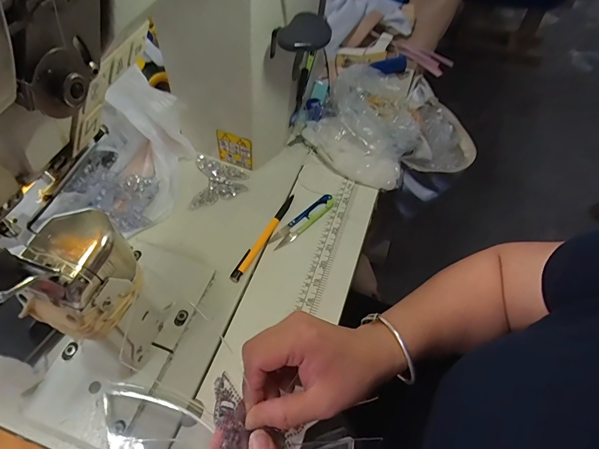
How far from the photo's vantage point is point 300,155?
540 mm

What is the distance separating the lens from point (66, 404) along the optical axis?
343mm

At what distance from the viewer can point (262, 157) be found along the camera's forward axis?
50.1cm

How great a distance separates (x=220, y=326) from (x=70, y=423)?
0.515 ft

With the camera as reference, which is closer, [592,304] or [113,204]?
[592,304]

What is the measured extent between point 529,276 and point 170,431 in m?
0.356

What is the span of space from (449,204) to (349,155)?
128.2 centimetres

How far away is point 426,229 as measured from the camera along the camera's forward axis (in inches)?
68.23

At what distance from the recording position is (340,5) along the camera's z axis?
67.1cm

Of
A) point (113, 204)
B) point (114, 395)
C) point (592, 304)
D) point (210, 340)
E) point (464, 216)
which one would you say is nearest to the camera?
point (592, 304)

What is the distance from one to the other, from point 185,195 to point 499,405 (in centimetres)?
40.2

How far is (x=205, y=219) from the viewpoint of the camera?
18.41 inches

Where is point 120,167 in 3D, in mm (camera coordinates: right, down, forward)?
(-230, -73, 471)

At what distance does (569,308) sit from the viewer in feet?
0.837

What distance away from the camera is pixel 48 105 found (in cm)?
14.0

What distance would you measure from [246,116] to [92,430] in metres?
0.355

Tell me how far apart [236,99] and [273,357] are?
28.9 centimetres

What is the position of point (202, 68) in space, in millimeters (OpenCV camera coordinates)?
(-106, -171, 400)

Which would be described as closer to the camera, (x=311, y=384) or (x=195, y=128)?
(x=311, y=384)

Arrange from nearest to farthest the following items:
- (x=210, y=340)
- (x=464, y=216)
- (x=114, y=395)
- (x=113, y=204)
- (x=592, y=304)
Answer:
(x=592, y=304), (x=114, y=395), (x=210, y=340), (x=113, y=204), (x=464, y=216)

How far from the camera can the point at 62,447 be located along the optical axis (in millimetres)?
333

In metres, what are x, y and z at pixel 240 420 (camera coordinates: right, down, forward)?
(-0.043, 0.142, 0.265)

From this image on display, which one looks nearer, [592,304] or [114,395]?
[592,304]
